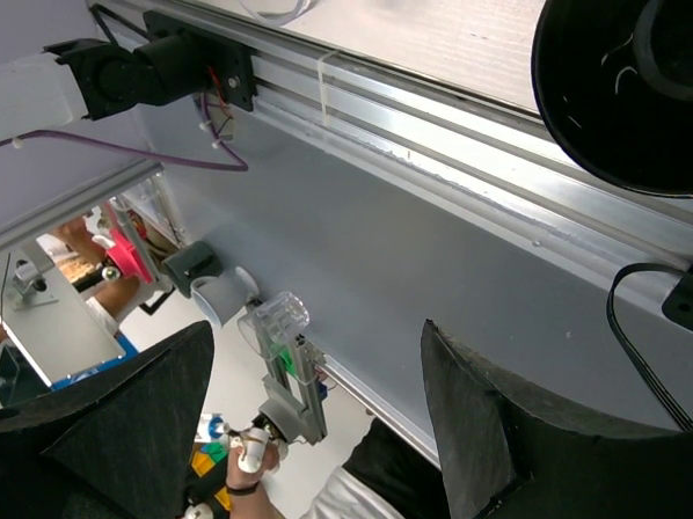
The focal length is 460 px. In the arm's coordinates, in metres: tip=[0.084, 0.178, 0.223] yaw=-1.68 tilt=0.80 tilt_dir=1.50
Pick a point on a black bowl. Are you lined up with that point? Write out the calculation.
Black bowl: at (612, 64)
Spot straight below the gripper: (555, 135)
Offset right in the image ≈ 0.001 m
Offset up in the image ≈ 0.024 m
Image right, in the arm's axes = (cos(yaw), sin(yaw)) = (cos(-1.68), sin(-1.68)) = (-0.109, -0.994)
Image up, in the arm's axes = (-sin(yaw), cos(yaw)) = (0.994, -0.109)
Move = offset right × image right + offset up × image up = 0.001 × (-0.109, -0.994) + 0.024 × (0.994, -0.109) = (0.024, -0.004) m
Goal = tip + move = (0.084, 0.178) + (0.024, -0.004) = (0.108, 0.174) m
Distance to move = √(0.024² + (-0.004)²) = 0.024 m
Lined up (within 0.02 m)? 0.024 ≥ 0.02, so no
